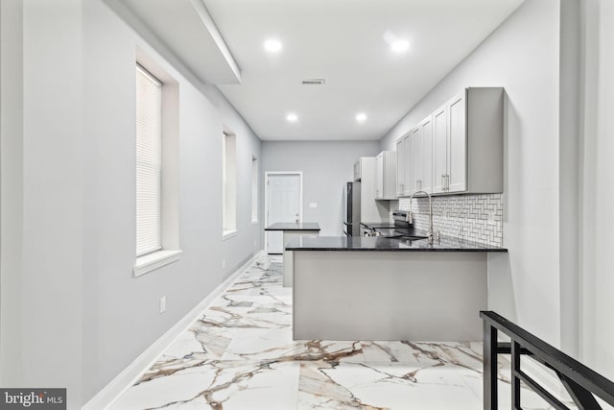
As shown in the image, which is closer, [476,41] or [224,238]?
[476,41]

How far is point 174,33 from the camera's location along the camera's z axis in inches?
104

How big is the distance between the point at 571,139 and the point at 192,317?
3407 millimetres

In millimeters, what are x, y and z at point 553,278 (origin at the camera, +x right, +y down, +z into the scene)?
(1539, 462, 2143)

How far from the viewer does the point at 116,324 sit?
6.98ft

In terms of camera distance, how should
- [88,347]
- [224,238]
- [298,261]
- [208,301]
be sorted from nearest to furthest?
[88,347] < [298,261] < [208,301] < [224,238]

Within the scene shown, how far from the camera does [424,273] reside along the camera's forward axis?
9.71ft

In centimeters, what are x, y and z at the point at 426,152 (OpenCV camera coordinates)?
(129, -57, 370)

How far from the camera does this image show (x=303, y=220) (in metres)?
8.09

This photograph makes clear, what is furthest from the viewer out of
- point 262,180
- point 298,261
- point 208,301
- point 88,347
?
point 262,180

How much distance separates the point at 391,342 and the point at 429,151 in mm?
1950

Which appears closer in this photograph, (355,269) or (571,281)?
(571,281)

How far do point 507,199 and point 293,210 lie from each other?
225 inches

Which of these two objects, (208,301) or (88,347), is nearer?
(88,347)

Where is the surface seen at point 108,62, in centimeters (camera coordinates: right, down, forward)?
(-118, -85, 204)

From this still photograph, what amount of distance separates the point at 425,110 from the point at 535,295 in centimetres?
303

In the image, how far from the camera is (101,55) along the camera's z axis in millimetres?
1966

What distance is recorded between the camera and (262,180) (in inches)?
313

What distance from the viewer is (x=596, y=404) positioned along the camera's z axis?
782mm

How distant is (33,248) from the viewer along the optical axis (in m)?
1.46

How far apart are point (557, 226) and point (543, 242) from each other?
0.18 meters

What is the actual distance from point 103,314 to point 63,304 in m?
0.37

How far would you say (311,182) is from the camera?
8008 millimetres
